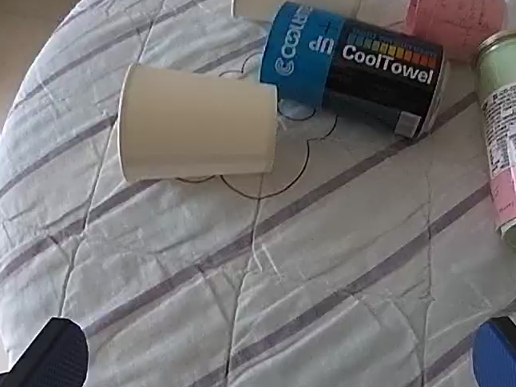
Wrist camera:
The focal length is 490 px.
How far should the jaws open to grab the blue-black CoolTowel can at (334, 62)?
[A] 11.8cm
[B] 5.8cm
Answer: B
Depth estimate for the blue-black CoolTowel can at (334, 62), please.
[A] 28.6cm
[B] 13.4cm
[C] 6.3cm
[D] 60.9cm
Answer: A
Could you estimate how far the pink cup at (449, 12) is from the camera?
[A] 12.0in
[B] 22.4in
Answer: A
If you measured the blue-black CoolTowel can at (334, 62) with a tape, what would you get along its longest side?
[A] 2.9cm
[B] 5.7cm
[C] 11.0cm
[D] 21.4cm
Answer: C
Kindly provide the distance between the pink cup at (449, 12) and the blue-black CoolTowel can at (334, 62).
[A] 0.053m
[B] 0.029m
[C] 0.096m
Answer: C
